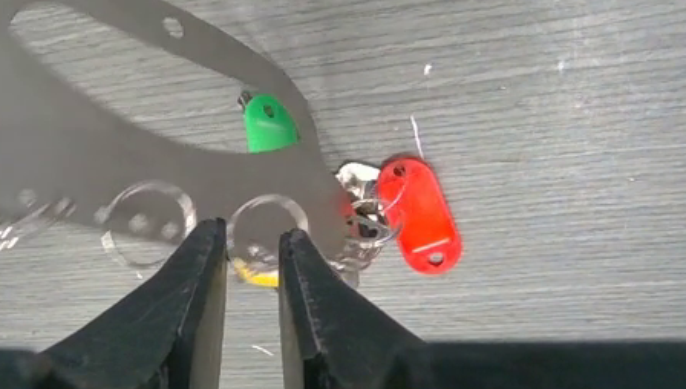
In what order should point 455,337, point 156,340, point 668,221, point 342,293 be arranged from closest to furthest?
1. point 156,340
2. point 342,293
3. point 668,221
4. point 455,337

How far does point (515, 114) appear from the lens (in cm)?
23.9

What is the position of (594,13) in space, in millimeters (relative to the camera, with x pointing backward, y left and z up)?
(-224, -82, 60)

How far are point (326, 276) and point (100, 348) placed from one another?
4.3cm

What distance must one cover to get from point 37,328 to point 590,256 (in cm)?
23.6

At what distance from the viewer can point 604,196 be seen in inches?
9.77

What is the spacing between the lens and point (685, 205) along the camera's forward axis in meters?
0.247

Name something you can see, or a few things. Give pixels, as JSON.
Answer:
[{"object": "oblong keyring plate", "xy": [68, 147]}]

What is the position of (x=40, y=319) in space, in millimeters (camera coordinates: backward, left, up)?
(-290, 138, -57)

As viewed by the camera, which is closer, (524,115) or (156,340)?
(156,340)

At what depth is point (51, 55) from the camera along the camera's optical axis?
24.2 centimetres

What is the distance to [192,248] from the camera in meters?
0.124

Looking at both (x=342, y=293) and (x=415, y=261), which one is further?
(x=415, y=261)

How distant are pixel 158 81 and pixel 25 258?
0.346ft

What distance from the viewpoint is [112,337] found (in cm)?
8.3

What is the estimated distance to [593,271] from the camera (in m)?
0.260

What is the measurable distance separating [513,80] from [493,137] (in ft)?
0.069

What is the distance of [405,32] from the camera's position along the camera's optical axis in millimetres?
231
